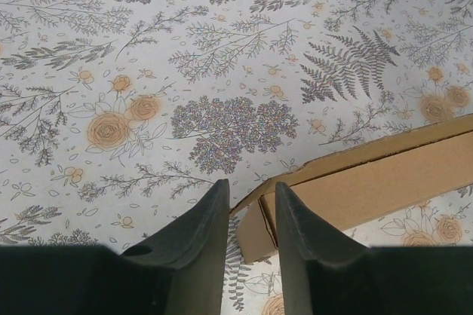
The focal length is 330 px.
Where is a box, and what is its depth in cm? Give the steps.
Location: (371, 179)
Edge pixels: (390, 135), (414, 203)
Span in pixels = sqrt((414 - 390)^2 + (203 - 135)^2) = 72 px
Real span: about 4.3 cm
Depth = focal length * real span / span in pixels = 330 * 4.3 / 72 = 19.7 cm
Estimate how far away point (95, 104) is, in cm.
32.6
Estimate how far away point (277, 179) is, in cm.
17.0
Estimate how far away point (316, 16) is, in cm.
42.0
